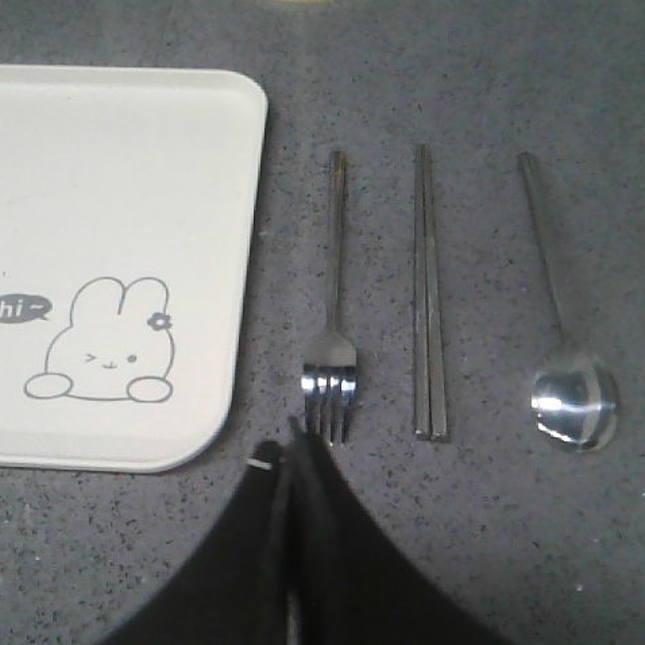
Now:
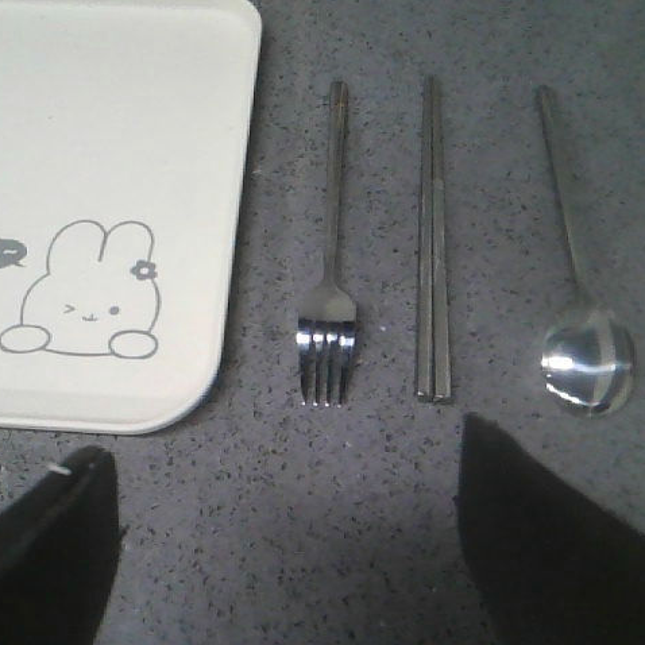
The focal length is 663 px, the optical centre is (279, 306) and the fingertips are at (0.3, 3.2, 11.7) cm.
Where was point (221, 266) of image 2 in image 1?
[231, 317]
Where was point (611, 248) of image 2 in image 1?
[594, 298]
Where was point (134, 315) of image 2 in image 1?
[150, 362]
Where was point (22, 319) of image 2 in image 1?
[46, 367]
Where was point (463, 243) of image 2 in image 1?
[455, 294]
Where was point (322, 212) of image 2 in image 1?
[324, 267]
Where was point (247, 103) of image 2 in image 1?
[254, 171]
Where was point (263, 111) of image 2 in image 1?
[269, 178]
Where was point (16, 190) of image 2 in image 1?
[43, 251]
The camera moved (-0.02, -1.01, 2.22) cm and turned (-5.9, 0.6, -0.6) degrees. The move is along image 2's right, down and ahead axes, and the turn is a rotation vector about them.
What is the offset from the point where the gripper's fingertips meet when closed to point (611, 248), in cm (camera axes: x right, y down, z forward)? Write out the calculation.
Same point in image 1: (594, 298)
Lens distortion: small
With the camera's turn undone = (594, 298) rotated by (5.9, -0.6, 0.6) degrees = (588, 233)
Disparity in x = 588 − 611 = -23 px
Pixels from centre = 588 − 279 = 309 px
Depth = (focal length × move right − pixels from centre × move ahead) ÷ disparity = (663 × (-0.02) − 309 × 2.22) ÷ (-23) = (-13.26 − 685.98) ÷ (-23) = -699.24 ÷ (-23) = 30.4 cm
Right of the camera = (x − centre x) × depth ÷ focal length = (611 − 279) × 30.4 ÷ 663 = 15.2 cm
Down from the camera = (y − centre y) × depth ÷ focal length = (248 − 306) × 30.4 ÷ 663 = -2.7 cm
From the fingertips = (right, down, depth) − fingertips = (15.2, -2.7, 30.4) − (0.3, 3.2, 11.7) = (14.9, -5.9, 18.7) cm
Between the fingers? no
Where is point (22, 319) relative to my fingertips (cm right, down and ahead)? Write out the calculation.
Same point in image 1: (46, 367)
Lens distortion: small
With the camera's turn undone = (46, 367) rotated by (5.9, -0.6, 0.6) degrees = (39, 296)
Disparity in y = 296 − 319 = -23 px
Pixels from centre = 296 − 306 = -10 px
Depth = (focal length × move down − pixels from centre × move ahead) ÷ disparity = (663 × (-1.01) − (-10) × 2.22) ÷ (-23) = (-669.63 − (-22.2)) ÷ (-23) = -647.43 ÷ (-23) = 28.1 cm
Right of the camera = (x − centre x) × depth ÷ focal length = (22 − 279) × 28.1 ÷ 663 = -10.9 cm
Down from the camera = (y − centre y) × depth ÷ focal length = (319 − 306) × 28.1 ÷ 663 = 0.6 cm
From the fingertips = (right, down, depth) − fingertips = (-10.9, 0.6, 28.1) − (0.3, 3.2, 11.7) = (-11.2, -2.6, 16.4) cm
Between the fingers? no
